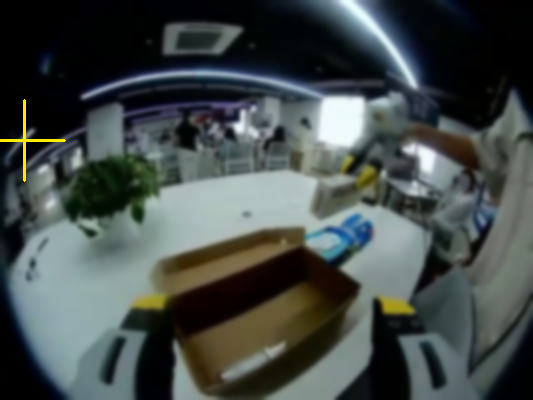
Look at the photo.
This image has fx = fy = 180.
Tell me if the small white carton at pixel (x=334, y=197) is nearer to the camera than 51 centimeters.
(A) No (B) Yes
(B)
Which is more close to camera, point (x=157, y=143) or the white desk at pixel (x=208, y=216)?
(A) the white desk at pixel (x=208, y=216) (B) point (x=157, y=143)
(A)
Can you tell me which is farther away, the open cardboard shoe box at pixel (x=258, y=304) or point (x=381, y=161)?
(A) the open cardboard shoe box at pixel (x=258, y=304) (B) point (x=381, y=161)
(A)
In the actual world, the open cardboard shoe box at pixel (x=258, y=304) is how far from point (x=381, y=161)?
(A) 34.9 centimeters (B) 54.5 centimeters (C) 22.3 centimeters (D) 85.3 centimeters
(A)
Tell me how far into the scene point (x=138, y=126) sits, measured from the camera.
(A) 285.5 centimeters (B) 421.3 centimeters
(B)
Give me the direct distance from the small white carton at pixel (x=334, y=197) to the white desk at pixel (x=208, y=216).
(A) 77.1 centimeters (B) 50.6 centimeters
(B)
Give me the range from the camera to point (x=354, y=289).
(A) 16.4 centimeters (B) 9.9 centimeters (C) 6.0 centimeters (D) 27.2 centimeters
(D)
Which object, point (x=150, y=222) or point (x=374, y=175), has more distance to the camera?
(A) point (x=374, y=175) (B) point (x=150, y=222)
(B)
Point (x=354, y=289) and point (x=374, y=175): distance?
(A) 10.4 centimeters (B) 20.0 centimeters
(B)
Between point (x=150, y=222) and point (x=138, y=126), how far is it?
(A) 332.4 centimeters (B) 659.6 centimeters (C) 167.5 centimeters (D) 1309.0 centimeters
(B)
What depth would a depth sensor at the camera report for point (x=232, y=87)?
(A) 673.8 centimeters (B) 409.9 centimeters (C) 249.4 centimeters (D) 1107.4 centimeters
(B)
